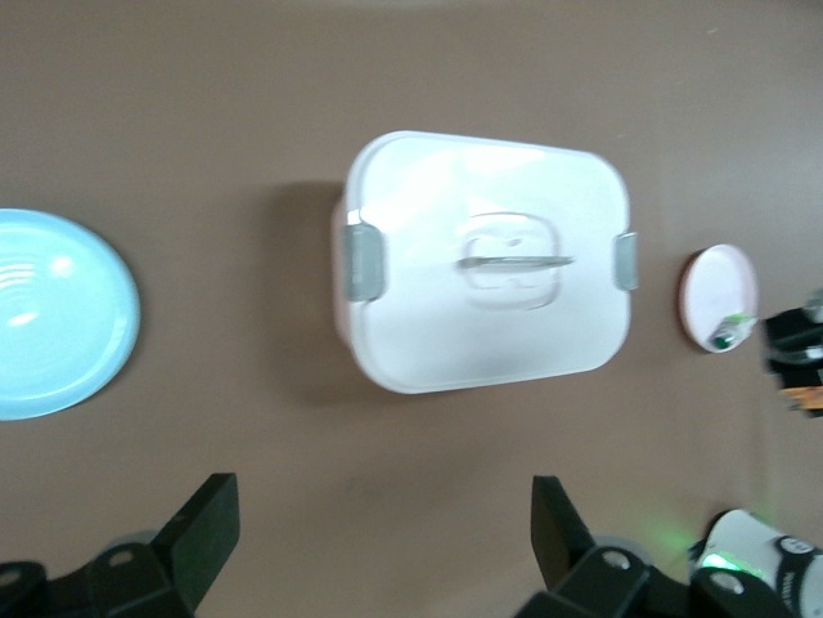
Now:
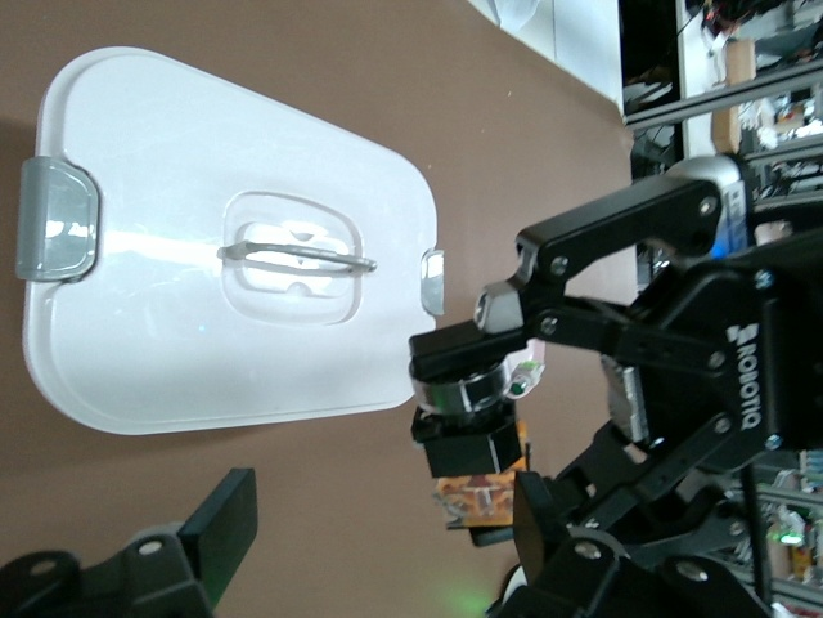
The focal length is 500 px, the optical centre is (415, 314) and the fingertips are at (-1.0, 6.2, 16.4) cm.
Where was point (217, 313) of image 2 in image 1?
[457, 308]
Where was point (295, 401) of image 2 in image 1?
[512, 367]
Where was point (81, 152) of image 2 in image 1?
[373, 217]
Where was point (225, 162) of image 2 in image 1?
[456, 198]
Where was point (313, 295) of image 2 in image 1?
[522, 286]
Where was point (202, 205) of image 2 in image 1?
[443, 234]
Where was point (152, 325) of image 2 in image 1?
[420, 321]
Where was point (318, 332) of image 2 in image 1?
[527, 315]
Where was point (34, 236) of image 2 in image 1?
[352, 275]
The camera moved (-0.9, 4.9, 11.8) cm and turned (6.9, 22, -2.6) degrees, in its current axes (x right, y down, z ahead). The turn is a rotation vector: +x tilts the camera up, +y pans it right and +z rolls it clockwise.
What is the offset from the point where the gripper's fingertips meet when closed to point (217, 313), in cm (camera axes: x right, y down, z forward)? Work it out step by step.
Same point in image 1: (457, 308)
Lens distortion: small
Without the rotation = (457, 308) rotated by (-6.9, -22, 2.6) degrees = (259, 368)
Shift in y = 368 - 313 = 55 px
Pixels from centre = 368 - 314 = 54 px
Depth = (focal length * move down - pixels from centre * move ahead) / shift = (500 * 4.9 - 54 * 11.8) / 55 = (2450 - 637.2) / 55 = 1812.8 / 55 = 33.0 cm
Right of the camera = (x - centre x) * depth / focal length = (217 - 415) * 33.0 / 500 = -13.1 cm
Down from the camera = (y - centre y) * depth / focal length = (313 - 314) * 33.0 / 500 = -0.1 cm
From the fingertips = (right, down, depth) - fingertips = (-13.1, -0.1, 33.0) - (-1.0, 6.2, 16.4) = (-12.1, -6.3, 16.6) cm
Is that point where the fingertips would close? no
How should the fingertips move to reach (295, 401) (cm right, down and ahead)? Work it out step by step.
Same point in image 1: (512, 367)
Lens distortion: small
Without the rotation = (512, 367) rotated by (-6.9, -22, 2.6) degrees = (313, 430)
Shift in y = 430 - 401 = 29 px
Pixels from centre = 430 - 314 = 116 px
Depth = (focal length * move down - pixels from centre * move ahead) / shift = (500 * 4.9 - 116 * 11.8) / 29 = (2450 - 1368.8) / 29 = 1081.2 / 29 = 37.3 cm
Right of the camera = (x - centre x) * depth / focal length = (295 - 415) * 37.3 / 500 = -9.0 cm
Down from the camera = (y - centre y) * depth / focal length = (401 - 314) * 37.3 / 500 = 6.5 cm
From the fingertips = (right, down, depth) - fingertips = (-9.0, 6.5, 37.3) - (-1.0, 6.2, 16.4) = (-8.0, 0.3, 20.9) cm
Is that point where the fingertips would close? no
